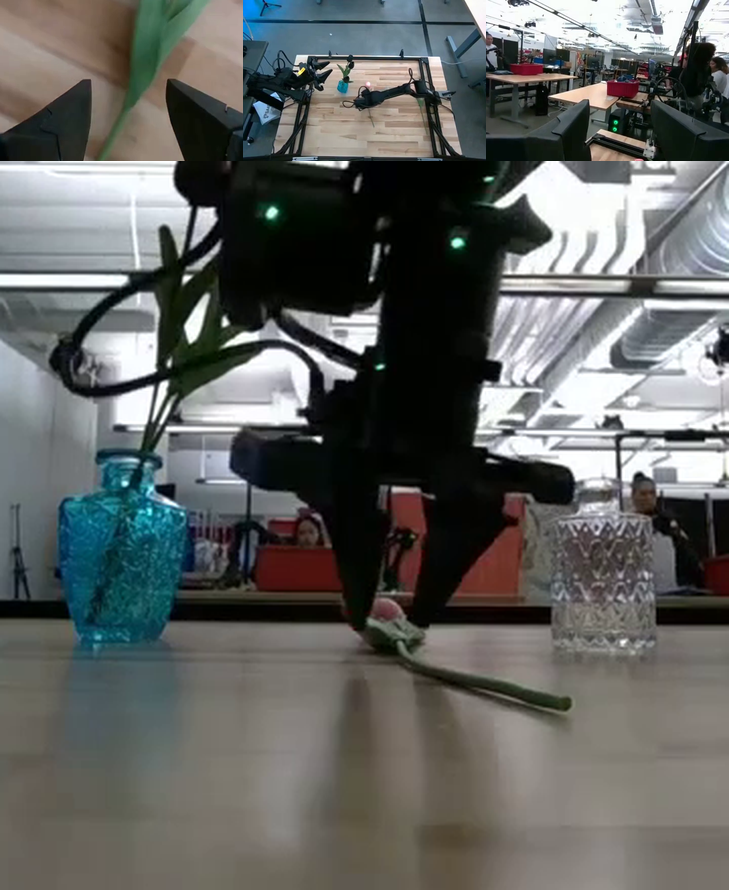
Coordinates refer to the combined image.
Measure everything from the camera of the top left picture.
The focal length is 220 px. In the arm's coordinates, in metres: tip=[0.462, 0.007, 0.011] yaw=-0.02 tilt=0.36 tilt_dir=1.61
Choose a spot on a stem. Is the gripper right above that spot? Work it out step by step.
Stem: pixel (117, 121)
Spot straight below the gripper: (131, 84)
Gap right in the picture ≈ -0.008 m
Gap up in the picture ≈ -0.022 m
Picture right, in the arm's axes = (cos(yaw), sin(yaw)) = (cos(-0.02), sin(-0.02)) = (1.000, -0.020)
Picture up, in the arm's axes = (-sin(yaw), cos(yaw)) = (0.020, 1.000)
Move = gap right × picture right + gap up × picture up = -0.008 × (1.000, -0.020) + (-0.022) × (0.020, 1.000) = (-0.008, -0.022) m
Target = tip + move = (0.462, 0.007) + (-0.008, -0.022) = (0.454, -0.015) m
Distance to move = √((-0.008)² + (-0.022)²) = 0.023 m
Lined up (within 0.02 m)? 0.023 ≥ 0.02, so no
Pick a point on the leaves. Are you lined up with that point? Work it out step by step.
Leaves: pixel (162, 23)
Spot straight below the gripper: (131, 84)
Gap right in the picture ≈ 0.015 m
Gap up in the picture ≈ 0.033 m
Picture right, in the arm's axes = (cos(yaw), sin(yaw)) = (cos(-0.02), sin(-0.02)) = (1.000, -0.020)
Picture up, in the arm's axes = (-sin(yaw), cos(yaw)) = (0.020, 1.000)
Move = gap right × picture right + gap up × picture up = 0.015 × (1.000, -0.020) + 0.033 × (0.020, 1.000) = (0.016, 0.033) m
Target = tip + move = (0.462, 0.007) + (0.016, 0.033) = (0.478, 0.040) m
Distance to move = √(0.016² + 0.033²) = 0.037 m
Lined up (within 0.02 m)? 0.037 ≥ 0.02, so no
